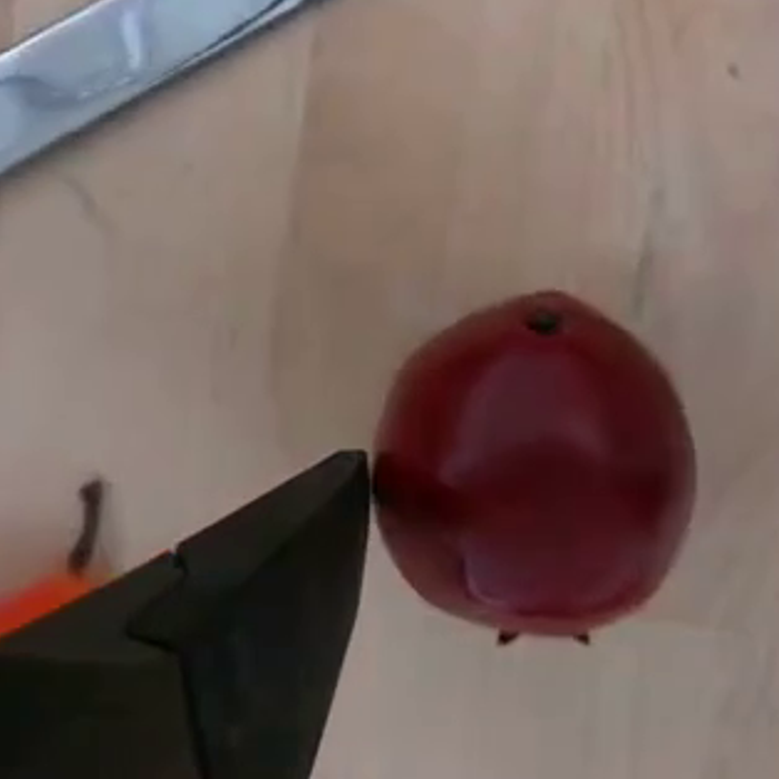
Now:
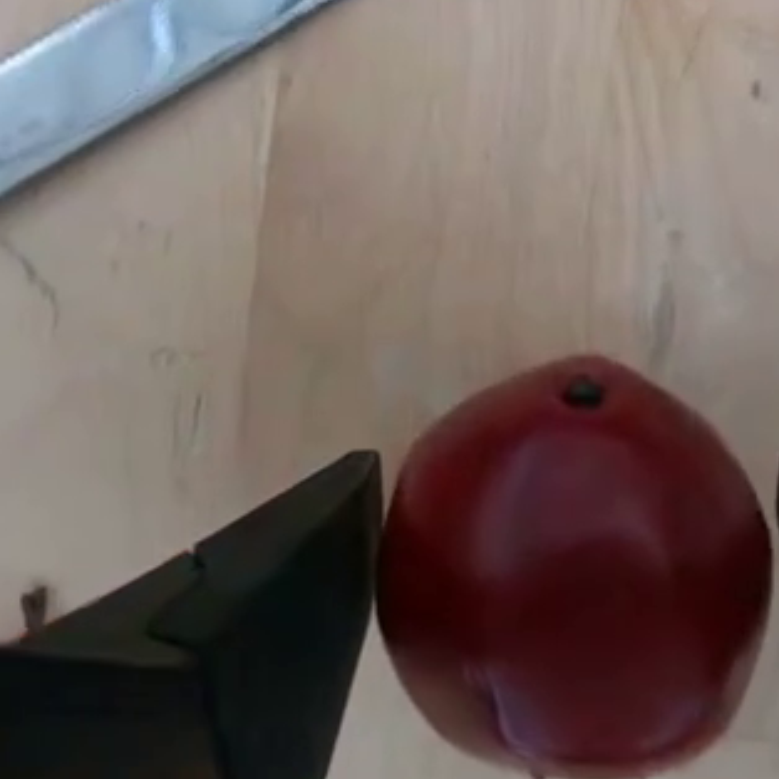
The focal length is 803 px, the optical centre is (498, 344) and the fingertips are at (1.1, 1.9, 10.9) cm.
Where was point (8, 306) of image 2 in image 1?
[70, 233]
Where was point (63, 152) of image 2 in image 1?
[118, 101]
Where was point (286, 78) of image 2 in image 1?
[319, 42]
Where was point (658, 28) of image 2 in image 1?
[650, 11]
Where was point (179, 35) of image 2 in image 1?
out of view
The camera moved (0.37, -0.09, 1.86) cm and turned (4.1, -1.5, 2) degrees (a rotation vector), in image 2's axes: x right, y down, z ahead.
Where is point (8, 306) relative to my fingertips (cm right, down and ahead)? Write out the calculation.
Match in image 1: (70, 233)
Lens distortion: small
With the camera's turn undone = (70, 233) rotated by (-4.1, 1.5, -2) degrees = (97, 306)
Shift in x = 97 - 8 = 89 px
Pixels from centre = 97 - 498 = -401 px
Depth = (focal length * move right - pixels from centre * move ahead) / shift = (803 * 0.37 - (-401) * 1.86) / 89 = (297.11 - (-745.86)) / 89 = 1042.97 / 89 = 11.7 cm
Right of the camera = (x - centre x) * depth / focal length = (8 - 498) * 11.7 / 803 = -7.1 cm
Down from the camera = (y - centre y) * depth / focal length = (306 - 344) * 11.7 / 803 = -0.6 cm
From the fingertips = (right, down, depth) - fingertips = (-7.1, -0.6, 11.7) - (1.1, 1.9, 10.9) = (-8.2, -2.5, 0.8) cm
Would the fingertips close on that exact spot? no
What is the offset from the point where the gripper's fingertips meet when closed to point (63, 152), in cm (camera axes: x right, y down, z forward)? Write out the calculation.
Match in image 1: (118, 101)
Lens distortion: small
With the camera's turn undone = (118, 101) rotated by (-4.1, 1.5, -2) degrees = (143, 178)
Shift in x = 143 - 63 = 80 px
Pixels from centre = 143 - 498 = -355 px
Depth = (focal length * move right - pixels from centre * move ahead) / shift = (803 * 0.37 - (-355) * 1.86) / 80 = (297.11 - (-660.3)) / 80 = 957.41 / 80 = 12.0 cm
Right of the camera = (x - centre x) * depth / focal length = (63 - 498) * 12.0 / 803 = -6.5 cm
Down from the camera = (y - centre y) * depth / focal length = (152 - 344) * 12.0 / 803 = -2.9 cm
From the fingertips = (right, down, depth) - fingertips = (-6.5, -2.9, 12.0) - (1.1, 1.9, 10.9) = (-7.6, -4.8, 1.1) cm
Would the fingertips close on that exact spot? no
